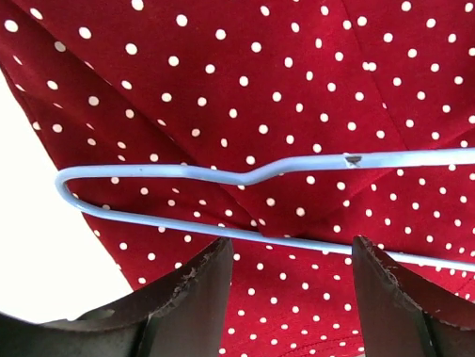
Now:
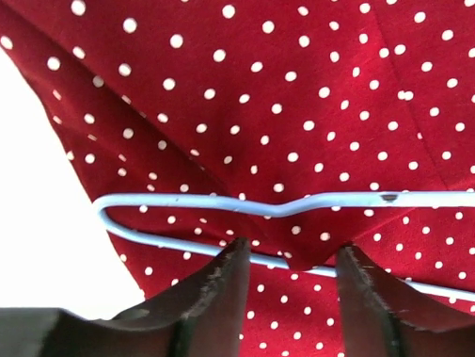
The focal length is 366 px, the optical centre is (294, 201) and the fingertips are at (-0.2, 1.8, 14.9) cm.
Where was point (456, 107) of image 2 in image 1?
[417, 77]
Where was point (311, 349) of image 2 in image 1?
[288, 315]
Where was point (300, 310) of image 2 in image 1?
[276, 276]
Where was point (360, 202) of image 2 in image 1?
[326, 167]
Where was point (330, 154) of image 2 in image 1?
[300, 125]
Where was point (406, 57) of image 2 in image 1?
[368, 29]
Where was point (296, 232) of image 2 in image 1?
[271, 204]
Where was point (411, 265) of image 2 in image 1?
[381, 230]
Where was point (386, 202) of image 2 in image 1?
[350, 163]
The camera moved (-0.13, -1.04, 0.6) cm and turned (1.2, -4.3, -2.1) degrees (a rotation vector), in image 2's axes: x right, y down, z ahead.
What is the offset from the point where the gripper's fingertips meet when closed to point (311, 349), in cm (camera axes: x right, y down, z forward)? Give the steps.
Match in image 1: (288, 315)
Lens distortion: small
Corrected for the turn = (288, 315) rotated by (-1.2, 4.3, 2.1) degrees = (311, 324)
Disparity in y = 324 − 349 = -25 px
Pixels from centre = 324 − 201 = 123 px
Depth = (focal length × move down − pixels from centre × move ahead) / disparity = (366 × (-1.04) − 123 × 0.6) / (-25) = (-380.64 − 73.8) / (-25) = -454.44 / (-25) = 18.2 cm
Right of the camera = (x − centre x) × depth / focal length = (311 − 294) × 18.2 / 366 = 0.8 cm
Down from the camera = (y − centre y) × depth / focal length = (349 − 201) × 18.2 / 366 = 7.4 cm
Offset = (right, down, depth) − fingertips = (0.8, 7.4, 18.2) − (-0.2, 1.8, 14.9) = (1.0, 5.6, 3.3) cm
Between the fingers? no
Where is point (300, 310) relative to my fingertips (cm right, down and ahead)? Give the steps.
Match in image 1: (276, 276)
Lens distortion: small
Corrected for the turn = (276, 276) rotated by (-1.2, 4.3, 2.1) degrees = (301, 284)
Disparity in y = 284 − 310 = -26 px
Pixels from centre = 284 − 201 = 83 px
Depth = (focal length × move down − pixels from centre × move ahead) / disparity = (366 × (-1.04) − 83 × 0.6) / (-26) = (-380.64 − 49.8) / (-26) = -430.44 / (-26) = 16.6 cm
Right of the camera = (x − centre x) × depth / focal length = (300 − 294) × 16.6 / 366 = 0.3 cm
Down from the camera = (y − centre y) × depth / focal length = (310 − 201) × 16.6 / 366 = 4.9 cm
Offset = (right, down, depth) − fingertips = (0.3, 4.9, 16.6) − (-0.2, 1.8, 14.9) = (0.5, 3.1, 1.7) cm
Between the fingers? no
